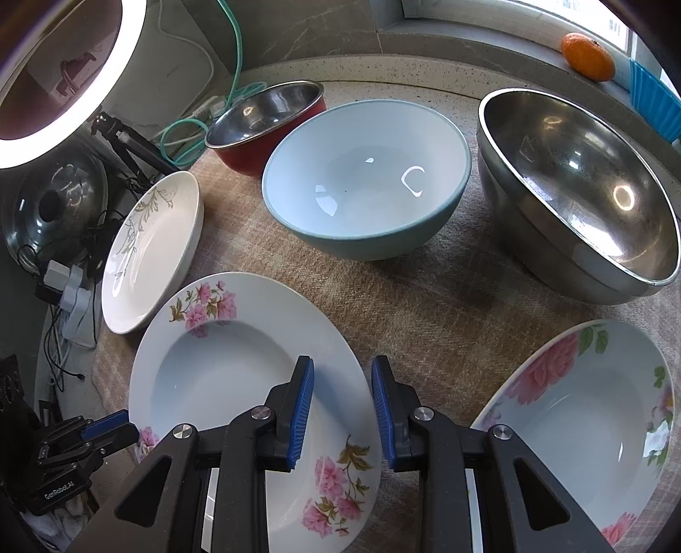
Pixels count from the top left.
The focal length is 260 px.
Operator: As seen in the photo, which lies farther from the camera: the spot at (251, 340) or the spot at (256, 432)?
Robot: the spot at (251, 340)
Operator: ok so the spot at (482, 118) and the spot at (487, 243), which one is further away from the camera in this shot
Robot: the spot at (487, 243)
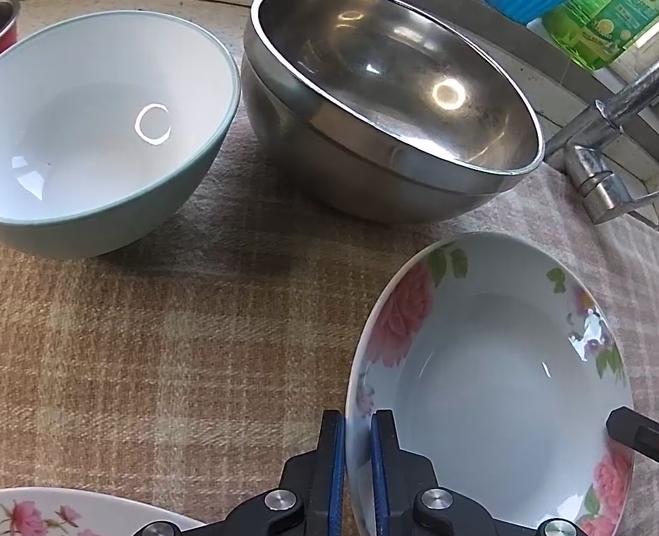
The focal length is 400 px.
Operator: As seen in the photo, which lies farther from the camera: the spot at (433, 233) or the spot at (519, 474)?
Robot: the spot at (433, 233)
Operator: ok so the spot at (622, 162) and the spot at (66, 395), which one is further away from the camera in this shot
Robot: the spot at (622, 162)
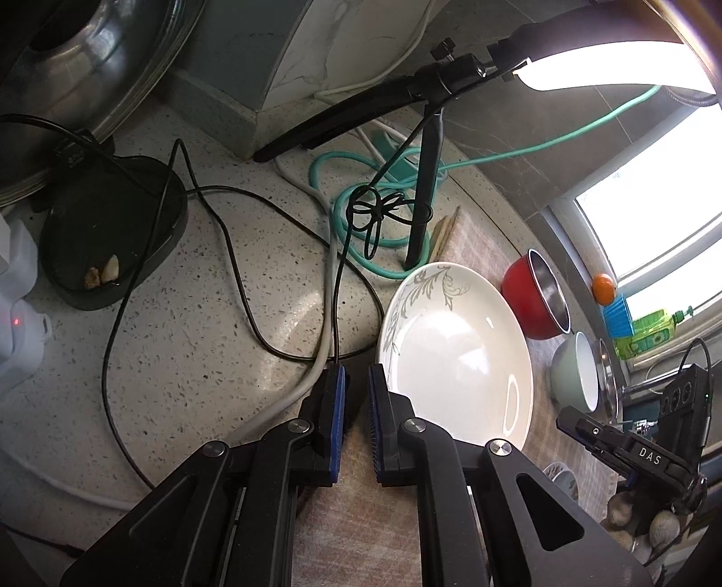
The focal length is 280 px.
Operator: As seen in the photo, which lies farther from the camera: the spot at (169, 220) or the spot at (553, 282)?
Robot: the spot at (553, 282)
